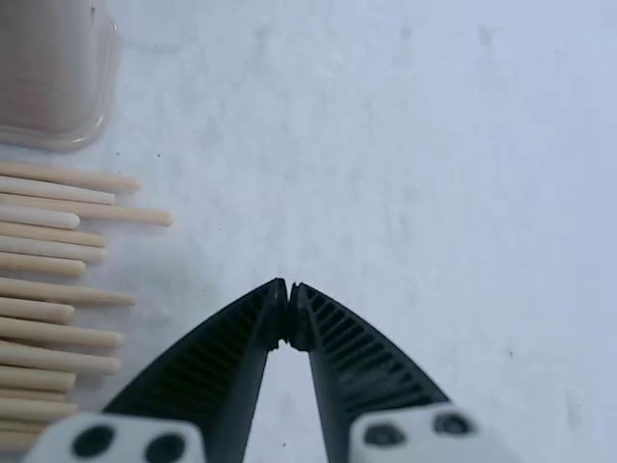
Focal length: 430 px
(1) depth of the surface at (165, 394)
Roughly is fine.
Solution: About 0.09 meters
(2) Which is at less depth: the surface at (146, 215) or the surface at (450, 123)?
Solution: The surface at (146, 215)
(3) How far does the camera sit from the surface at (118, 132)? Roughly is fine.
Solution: About 0.17 meters
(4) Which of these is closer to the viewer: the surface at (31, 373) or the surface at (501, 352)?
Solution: The surface at (31, 373)
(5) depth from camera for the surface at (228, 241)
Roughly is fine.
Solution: About 0.17 meters
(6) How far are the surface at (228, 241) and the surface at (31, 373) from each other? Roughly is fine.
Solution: About 0.08 meters
